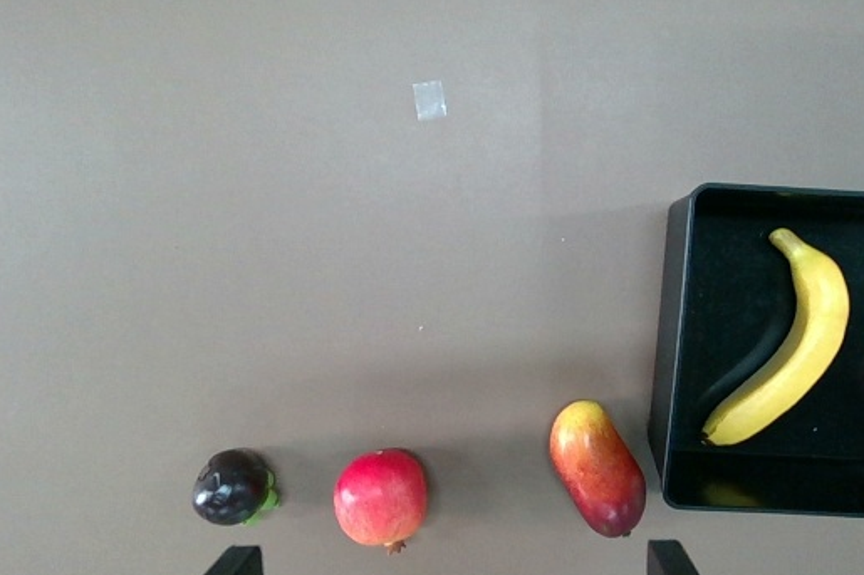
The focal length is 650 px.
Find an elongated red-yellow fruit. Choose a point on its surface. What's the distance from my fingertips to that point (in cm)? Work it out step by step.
Where the fingertips would meet: pixel (459, 557), depth ≈ 16.4 cm
Elongated red-yellow fruit: pixel (598, 468), depth ≈ 52.9 cm
Forward = object depth − fingertip depth = 52.9 − 16.4 = 36.5 cm
Right of the fingertips ≈ 9.0 cm
Down from the fingertips ≈ 6.5 cm
Total distance = √(forward² + right² + down²) = √(36.5² + 9.0² + 6.5²) = 38.2 cm
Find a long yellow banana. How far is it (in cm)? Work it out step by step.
Position in the image: (791, 341)
Edge pixels: (756, 434), (819, 251)
Size in the image = √((819 − 756)² + (434 − 251)²) = 194 px
Physical size ≈ 15.9 cm
Distance from the camera = focal length × physical size / size in the image = 650 × 15.9 / 194 = 53.3 cm
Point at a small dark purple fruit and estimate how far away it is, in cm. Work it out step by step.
Position in the image: (234, 488)
Edge pixels: (215, 455), (249, 522)
Size in the image = √((249 − 215)² + (522 − 455)²) = 75 px
Physical size ≈ 6.4 cm
Distance from the camera = focal length × physical size / size in the image = 650 × 6.4 / 75 = 55.5 cm
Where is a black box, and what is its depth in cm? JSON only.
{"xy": [675, 337], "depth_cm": 48.0}
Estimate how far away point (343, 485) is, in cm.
52.9
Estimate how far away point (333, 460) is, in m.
0.583
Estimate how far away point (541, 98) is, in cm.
53.6
